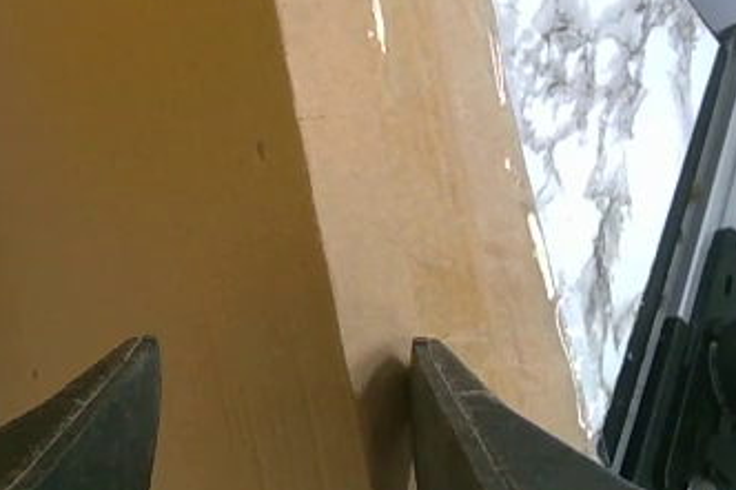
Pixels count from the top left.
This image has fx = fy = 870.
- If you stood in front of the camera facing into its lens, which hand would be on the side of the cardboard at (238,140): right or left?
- Right.
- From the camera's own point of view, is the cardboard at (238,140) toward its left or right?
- Left.
